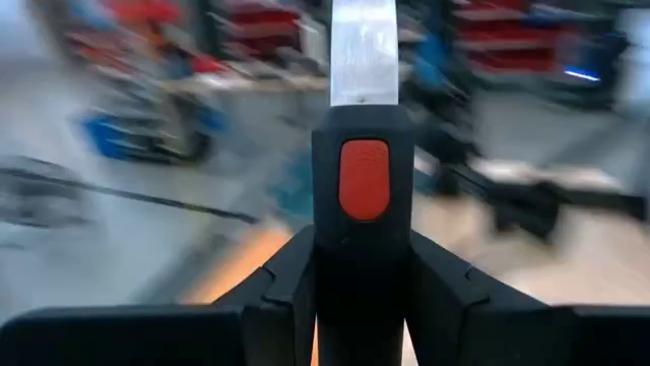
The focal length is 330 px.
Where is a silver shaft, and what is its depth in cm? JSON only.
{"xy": [363, 51], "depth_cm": 10.6}
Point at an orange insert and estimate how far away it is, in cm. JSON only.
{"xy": [363, 178], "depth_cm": 8.4}
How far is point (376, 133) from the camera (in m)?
0.084
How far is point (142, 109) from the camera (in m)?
2.925
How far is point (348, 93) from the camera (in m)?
0.104
